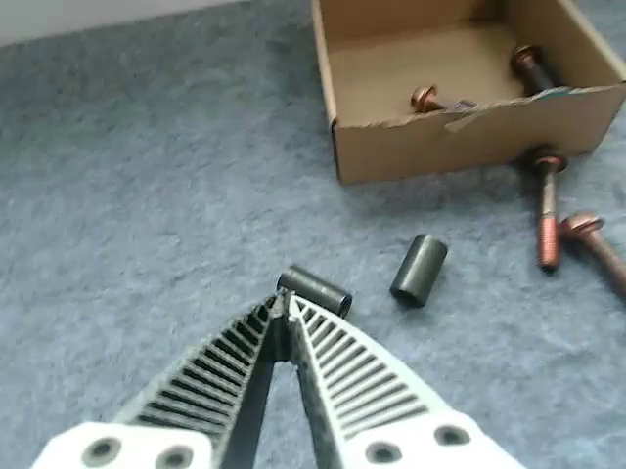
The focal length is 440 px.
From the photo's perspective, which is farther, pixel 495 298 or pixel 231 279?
pixel 231 279

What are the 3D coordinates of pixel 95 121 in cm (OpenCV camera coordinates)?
(-16.8, -8.6, 34.0)

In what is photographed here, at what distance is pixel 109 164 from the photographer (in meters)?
0.309

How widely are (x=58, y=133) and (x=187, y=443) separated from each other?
0.336m

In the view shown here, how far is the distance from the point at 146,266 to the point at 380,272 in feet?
0.437

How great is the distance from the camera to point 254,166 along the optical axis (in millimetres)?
289

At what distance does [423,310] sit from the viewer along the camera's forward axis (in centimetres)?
21.5

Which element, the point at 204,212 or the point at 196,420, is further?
the point at 204,212

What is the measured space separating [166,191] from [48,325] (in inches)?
4.01

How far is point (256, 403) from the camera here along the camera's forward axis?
10.0 centimetres

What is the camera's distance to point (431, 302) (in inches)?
8.55

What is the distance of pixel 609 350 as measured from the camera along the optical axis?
193mm

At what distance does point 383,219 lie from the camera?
0.819 feet

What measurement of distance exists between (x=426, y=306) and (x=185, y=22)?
346 mm

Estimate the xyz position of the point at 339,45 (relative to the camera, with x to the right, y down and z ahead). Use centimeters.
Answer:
(2.0, -14.8, 34.7)

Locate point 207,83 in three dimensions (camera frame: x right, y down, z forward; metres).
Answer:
(-0.084, -0.118, 0.349)

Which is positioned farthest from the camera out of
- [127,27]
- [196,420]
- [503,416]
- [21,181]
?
[127,27]

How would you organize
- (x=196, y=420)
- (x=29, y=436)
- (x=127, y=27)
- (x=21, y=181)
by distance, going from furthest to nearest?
1. (x=127, y=27)
2. (x=21, y=181)
3. (x=29, y=436)
4. (x=196, y=420)

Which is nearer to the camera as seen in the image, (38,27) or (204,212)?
(204,212)

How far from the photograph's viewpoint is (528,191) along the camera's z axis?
0.812 feet

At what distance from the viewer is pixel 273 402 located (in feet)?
0.657

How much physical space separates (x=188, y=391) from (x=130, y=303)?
0.167 metres

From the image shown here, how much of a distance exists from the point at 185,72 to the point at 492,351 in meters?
0.307
